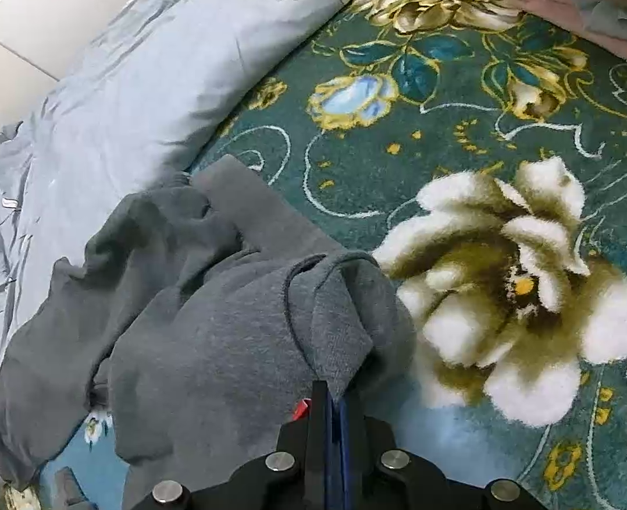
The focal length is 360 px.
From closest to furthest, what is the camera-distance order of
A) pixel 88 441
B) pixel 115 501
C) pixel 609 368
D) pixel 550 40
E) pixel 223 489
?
1. pixel 223 489
2. pixel 609 368
3. pixel 550 40
4. pixel 115 501
5. pixel 88 441

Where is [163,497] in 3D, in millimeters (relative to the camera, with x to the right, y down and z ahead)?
(-33, 50, 58)

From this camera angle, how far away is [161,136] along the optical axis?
335 millimetres

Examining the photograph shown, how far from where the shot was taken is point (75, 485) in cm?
30.9

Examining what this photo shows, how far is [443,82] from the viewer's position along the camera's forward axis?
0.243 meters

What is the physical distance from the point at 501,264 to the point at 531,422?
91 millimetres

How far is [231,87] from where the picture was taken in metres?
0.330

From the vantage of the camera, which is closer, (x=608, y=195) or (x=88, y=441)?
(x=608, y=195)

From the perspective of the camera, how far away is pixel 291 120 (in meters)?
0.308

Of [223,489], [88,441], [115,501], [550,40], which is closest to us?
[223,489]

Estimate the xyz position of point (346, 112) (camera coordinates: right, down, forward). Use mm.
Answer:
(26, -119, 279)

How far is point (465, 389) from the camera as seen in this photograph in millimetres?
171

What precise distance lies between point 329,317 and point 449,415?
99 millimetres

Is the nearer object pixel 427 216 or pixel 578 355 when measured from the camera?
pixel 578 355

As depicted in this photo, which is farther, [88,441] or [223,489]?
[88,441]

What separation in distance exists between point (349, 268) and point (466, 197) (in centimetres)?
10.9

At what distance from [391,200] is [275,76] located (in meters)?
0.210

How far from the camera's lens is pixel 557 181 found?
18.1 cm

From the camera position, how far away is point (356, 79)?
0.946ft

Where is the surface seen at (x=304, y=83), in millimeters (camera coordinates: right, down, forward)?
(-10, -166, 318)

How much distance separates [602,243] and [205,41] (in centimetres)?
43.8

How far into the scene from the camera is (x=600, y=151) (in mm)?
170

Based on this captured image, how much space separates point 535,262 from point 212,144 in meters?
0.314
